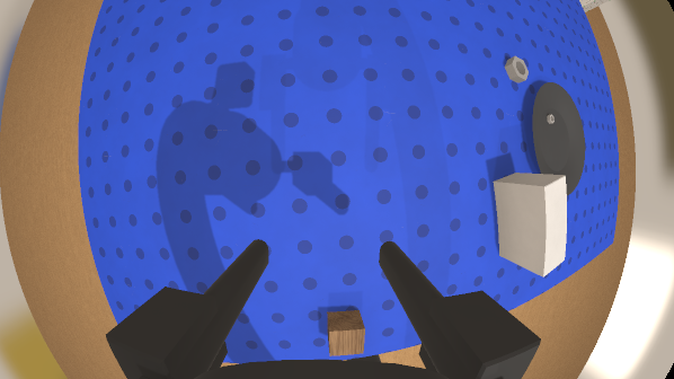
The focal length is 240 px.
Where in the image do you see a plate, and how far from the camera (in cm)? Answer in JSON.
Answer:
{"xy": [558, 134], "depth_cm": 26.3}

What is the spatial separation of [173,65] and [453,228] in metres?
0.39

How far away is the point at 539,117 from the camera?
253 mm

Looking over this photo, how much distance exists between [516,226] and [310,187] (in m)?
0.24

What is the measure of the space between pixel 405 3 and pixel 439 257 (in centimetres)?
31.5

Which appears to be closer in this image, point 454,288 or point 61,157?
point 454,288

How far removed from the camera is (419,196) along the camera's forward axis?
0.823 ft

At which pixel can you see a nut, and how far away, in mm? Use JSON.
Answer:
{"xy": [513, 72], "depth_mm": 238}

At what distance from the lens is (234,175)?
23.1cm

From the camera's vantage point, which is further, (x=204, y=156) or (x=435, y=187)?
(x=435, y=187)

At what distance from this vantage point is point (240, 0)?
211mm

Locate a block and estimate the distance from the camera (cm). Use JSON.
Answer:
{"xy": [345, 333], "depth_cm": 21.8}

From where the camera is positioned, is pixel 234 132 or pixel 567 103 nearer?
pixel 234 132

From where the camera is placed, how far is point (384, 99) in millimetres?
238

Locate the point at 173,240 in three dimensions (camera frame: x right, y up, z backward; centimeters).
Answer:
(-19.0, -6.0, -22.9)

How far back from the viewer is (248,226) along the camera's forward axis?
0.24 meters

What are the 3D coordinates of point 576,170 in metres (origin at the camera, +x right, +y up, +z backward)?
(0.407, 0.030, -0.262)

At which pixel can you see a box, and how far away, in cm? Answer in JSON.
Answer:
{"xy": [532, 220], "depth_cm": 19.9}

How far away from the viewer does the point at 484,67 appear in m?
0.25

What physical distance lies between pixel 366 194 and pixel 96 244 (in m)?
0.39

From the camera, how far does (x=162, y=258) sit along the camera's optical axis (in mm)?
229
